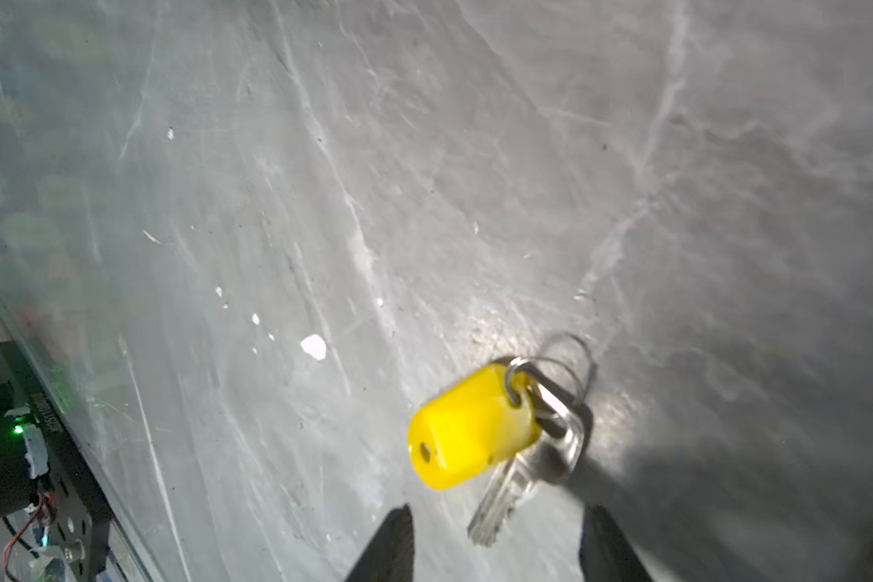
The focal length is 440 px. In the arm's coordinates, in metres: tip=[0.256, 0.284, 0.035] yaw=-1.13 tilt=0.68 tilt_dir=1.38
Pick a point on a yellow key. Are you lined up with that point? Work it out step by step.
Yellow key: pixel (471, 429)
Going straight down, the gripper lands at: (537, 481)
Offset right in the image ≈ -0.013 m
Offset up in the image ≈ 0.015 m
Image right, in the arm's axes = (cos(yaw), sin(yaw)) = (cos(-1.13), sin(-1.13)) = (0.427, -0.904)
Image up, in the arm's axes = (-sin(yaw), cos(yaw)) = (0.904, 0.427)
Move = offset right × image right + offset up × image up = -0.013 × (0.427, -0.904) + 0.015 × (0.904, 0.427) = (0.008, 0.018) m
Target = tip + move = (0.256, 0.284) + (0.008, 0.018) = (0.264, 0.302) m
Distance to move = √(0.008² + 0.018²) = 0.01970 m
Lined up (within 0.02 m)? 0.01970 < 0.02, so yes
